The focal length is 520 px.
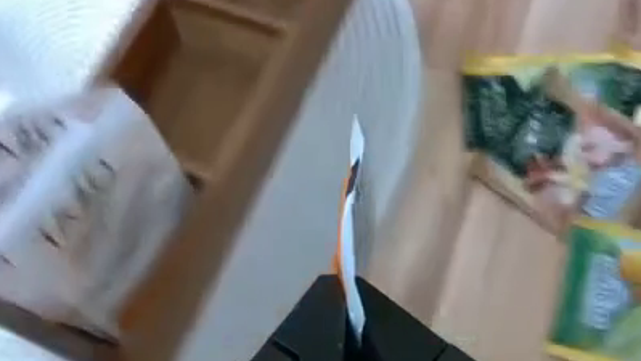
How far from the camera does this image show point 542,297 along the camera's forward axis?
0.757 feet

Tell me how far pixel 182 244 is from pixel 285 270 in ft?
0.185

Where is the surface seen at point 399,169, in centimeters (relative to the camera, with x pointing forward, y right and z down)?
(25.6, 3.8, -0.5)

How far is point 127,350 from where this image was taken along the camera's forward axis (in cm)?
18.1

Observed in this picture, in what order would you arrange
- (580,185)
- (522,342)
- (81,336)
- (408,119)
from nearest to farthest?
(81,336), (522,342), (580,185), (408,119)

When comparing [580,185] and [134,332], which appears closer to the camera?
[134,332]

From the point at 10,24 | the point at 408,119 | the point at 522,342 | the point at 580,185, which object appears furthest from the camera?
the point at 10,24

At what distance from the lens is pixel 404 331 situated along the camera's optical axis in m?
0.079

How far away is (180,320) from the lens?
0.705 ft

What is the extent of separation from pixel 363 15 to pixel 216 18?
0.286 feet

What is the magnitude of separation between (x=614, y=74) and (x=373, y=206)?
5.56 inches

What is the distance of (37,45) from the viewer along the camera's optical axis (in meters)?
0.289

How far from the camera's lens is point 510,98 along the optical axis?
0.266m

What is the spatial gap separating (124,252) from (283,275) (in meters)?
0.074

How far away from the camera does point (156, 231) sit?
0.649 ft

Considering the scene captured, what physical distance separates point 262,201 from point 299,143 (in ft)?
0.117

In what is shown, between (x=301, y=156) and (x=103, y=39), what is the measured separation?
0.133 m

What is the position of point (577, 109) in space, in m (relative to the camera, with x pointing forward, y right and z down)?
(0.256, 0.123, -0.034)

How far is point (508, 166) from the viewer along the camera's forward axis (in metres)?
0.253

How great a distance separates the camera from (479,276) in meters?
0.235

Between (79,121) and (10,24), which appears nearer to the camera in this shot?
(79,121)

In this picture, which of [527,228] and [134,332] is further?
[527,228]

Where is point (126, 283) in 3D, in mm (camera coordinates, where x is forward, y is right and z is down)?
(188, -72, 38)
